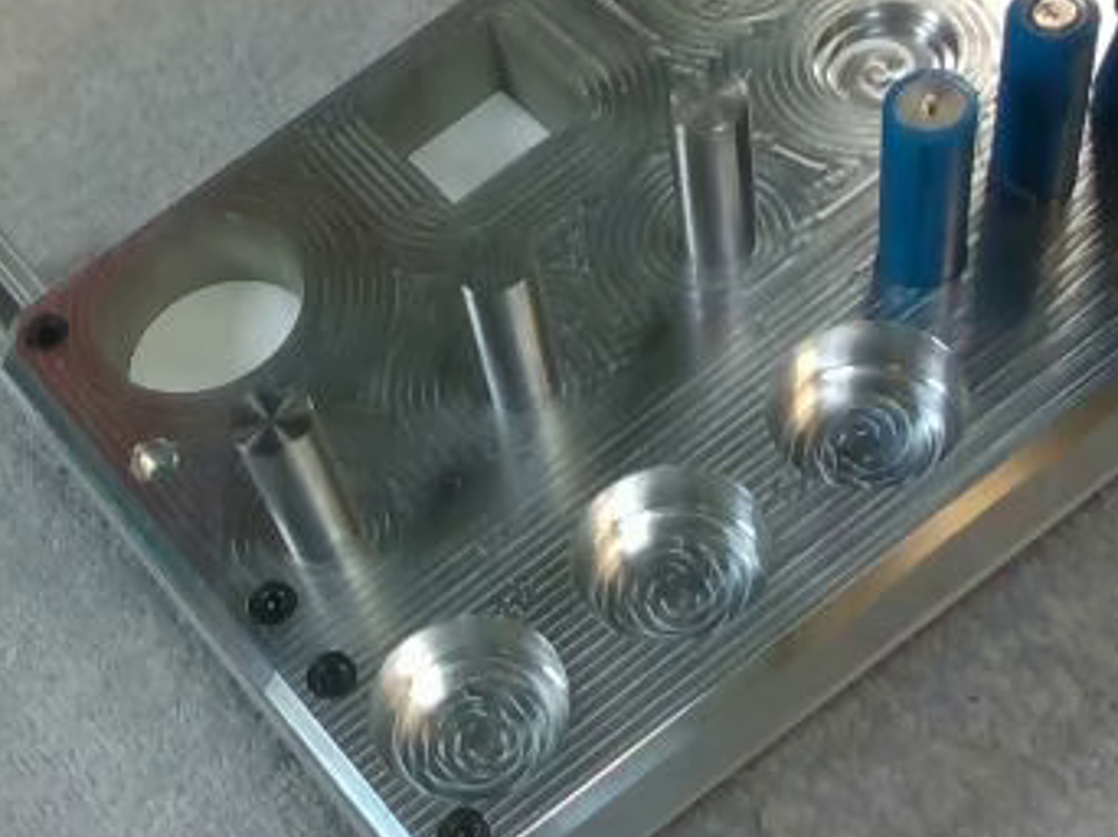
1. Not the length, the width: how wide is the blue cylinder at pixel (930, 109)? Use cm. Just the number.
1.7
